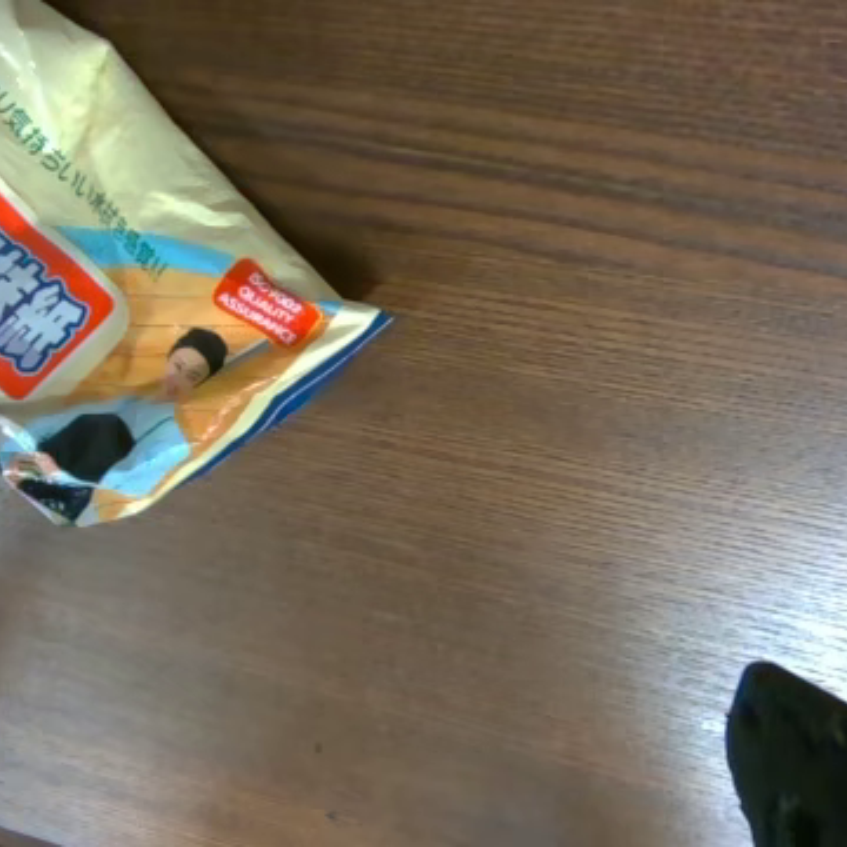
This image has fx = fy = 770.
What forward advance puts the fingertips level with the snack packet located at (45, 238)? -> Around 6.2 inches to go.
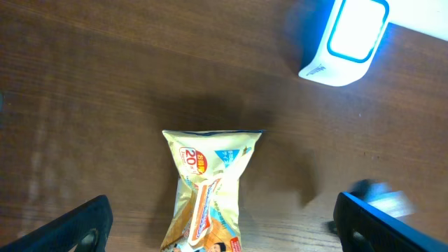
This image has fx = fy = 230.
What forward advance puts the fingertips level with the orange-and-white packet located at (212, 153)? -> Around 6.2 inches to go.
